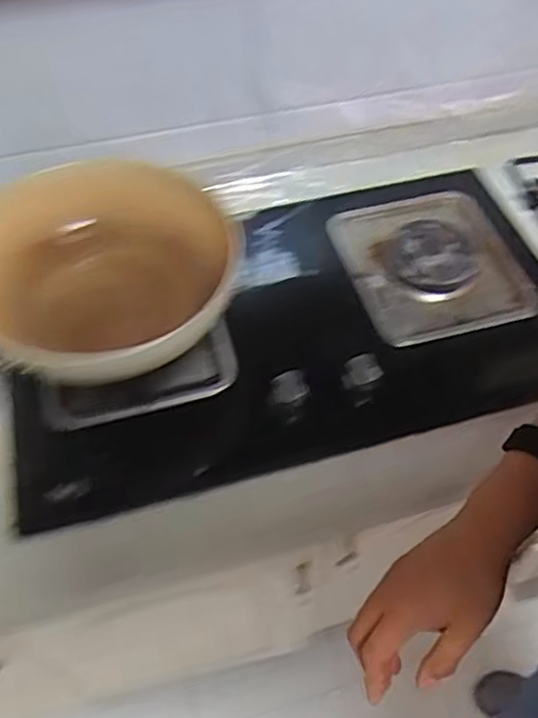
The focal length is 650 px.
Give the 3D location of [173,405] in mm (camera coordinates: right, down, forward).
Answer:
(-116, 56, 792)

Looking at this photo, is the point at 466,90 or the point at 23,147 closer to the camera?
the point at 23,147

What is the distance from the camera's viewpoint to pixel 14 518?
28.05 inches

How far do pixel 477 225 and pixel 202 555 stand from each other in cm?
60.0

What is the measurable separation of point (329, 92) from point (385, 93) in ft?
0.305

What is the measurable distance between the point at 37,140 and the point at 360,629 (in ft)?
2.461

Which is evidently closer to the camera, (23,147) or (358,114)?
(23,147)

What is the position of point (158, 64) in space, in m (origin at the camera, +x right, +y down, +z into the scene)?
(-0.140, -0.376, 0.825)

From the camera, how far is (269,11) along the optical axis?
80.2 centimetres

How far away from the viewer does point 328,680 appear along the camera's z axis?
130.7cm

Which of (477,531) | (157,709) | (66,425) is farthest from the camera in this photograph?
(157,709)

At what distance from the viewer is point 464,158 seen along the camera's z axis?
1.092m

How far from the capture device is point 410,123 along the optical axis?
1033 millimetres

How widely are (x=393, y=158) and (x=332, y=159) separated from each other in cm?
10.5

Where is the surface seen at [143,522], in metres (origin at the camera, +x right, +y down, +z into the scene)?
(-0.136, 0.177, 0.706)

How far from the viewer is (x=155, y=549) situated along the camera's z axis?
700 mm

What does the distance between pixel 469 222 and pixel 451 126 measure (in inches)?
8.39

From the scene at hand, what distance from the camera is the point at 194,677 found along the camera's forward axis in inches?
47.44

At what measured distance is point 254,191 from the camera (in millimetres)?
1045

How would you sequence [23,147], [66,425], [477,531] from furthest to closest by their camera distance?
1. [23,147]
2. [66,425]
3. [477,531]

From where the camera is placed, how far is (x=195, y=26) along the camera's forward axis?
2.575 feet

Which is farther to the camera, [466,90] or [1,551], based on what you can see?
[466,90]

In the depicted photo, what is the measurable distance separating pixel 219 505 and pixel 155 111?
545mm
